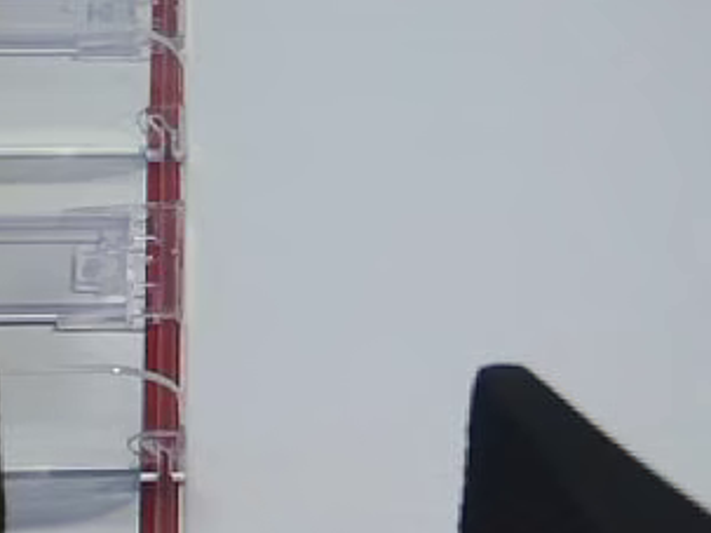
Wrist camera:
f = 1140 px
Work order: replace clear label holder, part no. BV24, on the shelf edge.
- distance from camera to the spot at (141, 22)? (Unit: centimeters) Just the number.
= 38
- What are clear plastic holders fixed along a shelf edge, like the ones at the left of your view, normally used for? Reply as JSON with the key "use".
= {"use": "holding price tags or labels"}
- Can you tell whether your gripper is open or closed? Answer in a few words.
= No, can't tell from this view
- depth from camera for the red strip at (165, 245)
(Unit: centimeters) Just the number.
= 33
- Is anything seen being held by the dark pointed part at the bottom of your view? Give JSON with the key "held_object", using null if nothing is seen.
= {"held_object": null}
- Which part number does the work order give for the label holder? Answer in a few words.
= BV24
